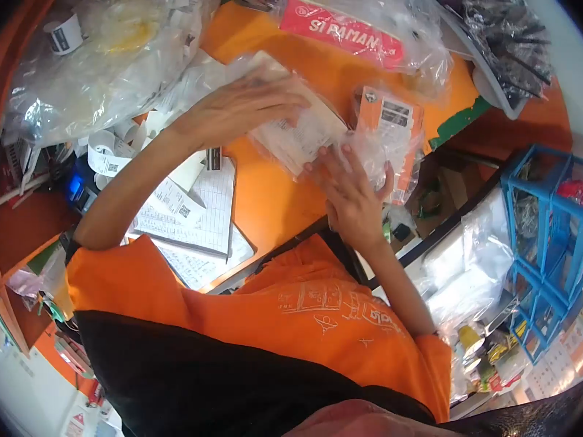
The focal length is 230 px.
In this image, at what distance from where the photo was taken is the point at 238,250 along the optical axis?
1.472 ft

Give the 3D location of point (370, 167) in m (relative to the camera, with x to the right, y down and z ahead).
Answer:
(0.107, -0.068, 0.283)

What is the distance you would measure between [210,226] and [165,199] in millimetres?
111

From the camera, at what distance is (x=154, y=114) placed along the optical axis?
35.1cm

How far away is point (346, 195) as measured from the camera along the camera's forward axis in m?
0.306

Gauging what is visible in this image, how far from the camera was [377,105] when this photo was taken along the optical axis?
285mm

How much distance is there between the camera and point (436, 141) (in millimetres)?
358

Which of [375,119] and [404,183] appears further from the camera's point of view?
[404,183]

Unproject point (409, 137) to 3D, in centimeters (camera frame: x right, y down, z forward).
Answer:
(18.5, -12.7, 30.1)

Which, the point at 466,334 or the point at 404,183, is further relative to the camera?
the point at 466,334

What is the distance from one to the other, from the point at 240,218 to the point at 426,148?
1.299ft

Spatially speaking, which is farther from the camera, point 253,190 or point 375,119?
point 253,190

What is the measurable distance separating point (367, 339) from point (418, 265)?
323 mm

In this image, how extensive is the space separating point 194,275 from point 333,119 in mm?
432

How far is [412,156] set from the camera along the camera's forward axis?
0.313 meters

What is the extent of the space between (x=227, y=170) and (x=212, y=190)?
0.049 metres

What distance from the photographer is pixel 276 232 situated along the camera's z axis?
0.432m

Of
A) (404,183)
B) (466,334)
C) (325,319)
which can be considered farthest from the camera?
(466,334)

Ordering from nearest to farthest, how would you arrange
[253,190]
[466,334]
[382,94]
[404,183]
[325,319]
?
[325,319] < [382,94] < [404,183] < [253,190] < [466,334]

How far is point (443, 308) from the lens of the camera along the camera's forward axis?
488 millimetres

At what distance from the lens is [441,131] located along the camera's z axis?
0.351 meters

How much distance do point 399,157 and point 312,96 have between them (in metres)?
0.159

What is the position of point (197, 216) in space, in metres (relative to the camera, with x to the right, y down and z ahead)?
(-0.187, -0.005, 0.418)
